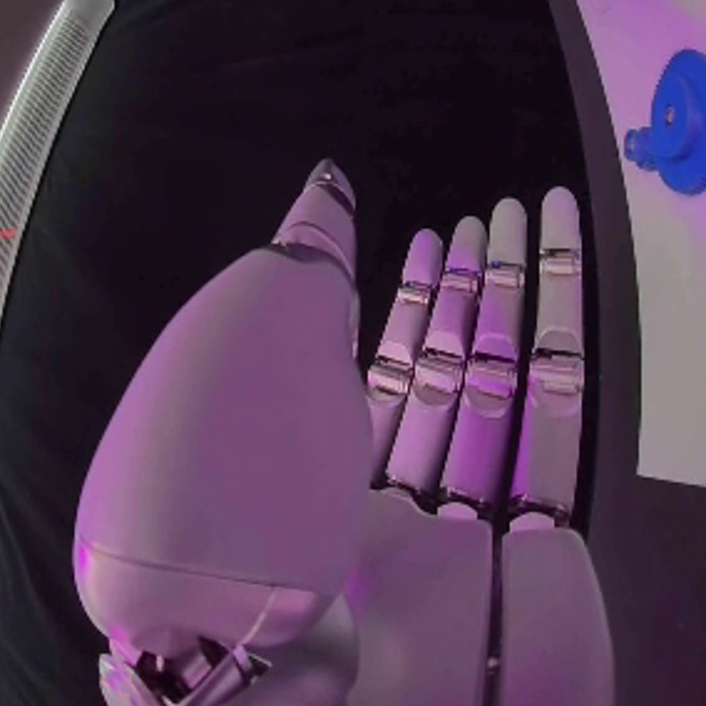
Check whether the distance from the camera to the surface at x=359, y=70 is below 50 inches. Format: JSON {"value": true}
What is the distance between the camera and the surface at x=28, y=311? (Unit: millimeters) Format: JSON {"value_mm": 764}
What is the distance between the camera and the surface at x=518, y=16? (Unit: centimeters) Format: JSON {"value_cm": 66.0}
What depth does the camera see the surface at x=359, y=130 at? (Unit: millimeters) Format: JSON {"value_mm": 677}
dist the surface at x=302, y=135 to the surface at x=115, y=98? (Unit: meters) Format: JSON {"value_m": 0.809}
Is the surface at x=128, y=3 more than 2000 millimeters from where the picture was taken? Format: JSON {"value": false}
